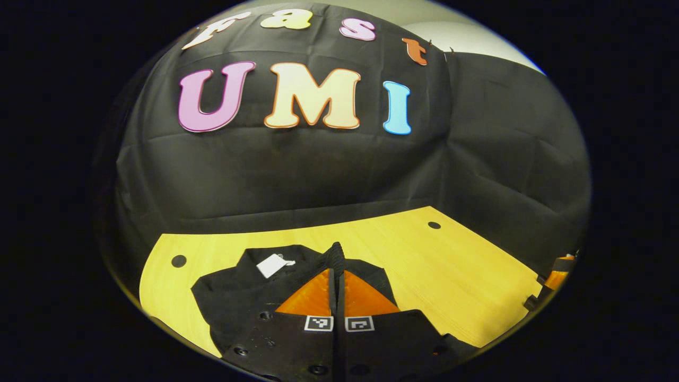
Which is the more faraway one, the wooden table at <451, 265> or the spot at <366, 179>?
spot at <366, 179>
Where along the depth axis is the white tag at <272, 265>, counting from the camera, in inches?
12.2
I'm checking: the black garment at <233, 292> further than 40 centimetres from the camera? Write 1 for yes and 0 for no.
0
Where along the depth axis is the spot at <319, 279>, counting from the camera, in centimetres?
11.3
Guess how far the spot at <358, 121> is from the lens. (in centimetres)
55.4
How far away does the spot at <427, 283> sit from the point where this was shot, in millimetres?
280
